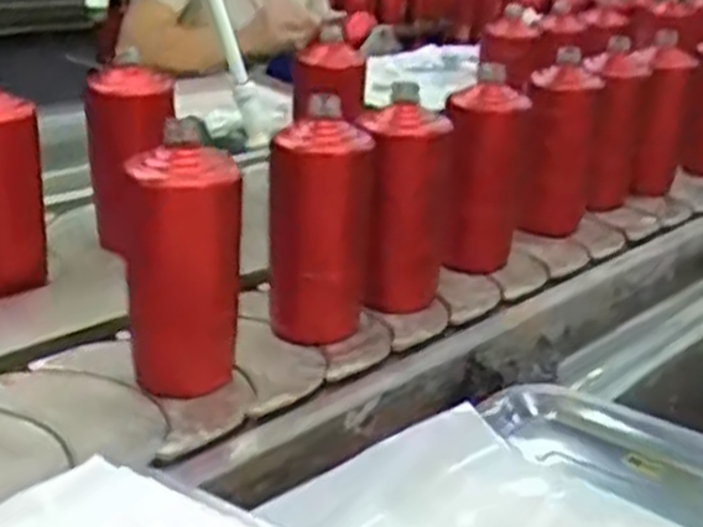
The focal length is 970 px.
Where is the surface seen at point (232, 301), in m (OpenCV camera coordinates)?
(-0.086, 0.027, 0.694)

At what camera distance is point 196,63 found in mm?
1674

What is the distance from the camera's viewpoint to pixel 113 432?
2.158 ft

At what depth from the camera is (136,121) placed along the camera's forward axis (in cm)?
90.5

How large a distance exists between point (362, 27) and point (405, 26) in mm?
459

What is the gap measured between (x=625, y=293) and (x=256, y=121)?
1.972ft

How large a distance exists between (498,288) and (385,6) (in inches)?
49.35

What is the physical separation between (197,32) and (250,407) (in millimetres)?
1098

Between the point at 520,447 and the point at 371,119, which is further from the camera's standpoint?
the point at 371,119

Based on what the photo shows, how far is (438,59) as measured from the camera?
1666 mm

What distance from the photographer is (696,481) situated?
65.3 centimetres

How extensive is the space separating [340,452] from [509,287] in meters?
0.290

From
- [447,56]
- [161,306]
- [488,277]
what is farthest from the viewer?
[447,56]

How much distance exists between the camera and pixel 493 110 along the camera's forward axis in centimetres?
85.3

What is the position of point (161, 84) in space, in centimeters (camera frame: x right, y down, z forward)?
(-17.8, -16.8, 90.8)

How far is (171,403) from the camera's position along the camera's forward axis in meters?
0.692

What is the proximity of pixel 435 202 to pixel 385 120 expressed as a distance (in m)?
0.091

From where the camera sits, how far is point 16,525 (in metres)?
0.498

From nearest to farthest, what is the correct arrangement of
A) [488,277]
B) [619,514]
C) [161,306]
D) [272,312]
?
[619,514] → [161,306] → [272,312] → [488,277]

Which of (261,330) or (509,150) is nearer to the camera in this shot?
(261,330)

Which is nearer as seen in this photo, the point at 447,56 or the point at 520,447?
the point at 520,447

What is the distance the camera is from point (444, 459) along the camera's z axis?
64.2cm

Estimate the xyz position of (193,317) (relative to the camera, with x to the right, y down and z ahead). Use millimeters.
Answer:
(-112, 38, 683)
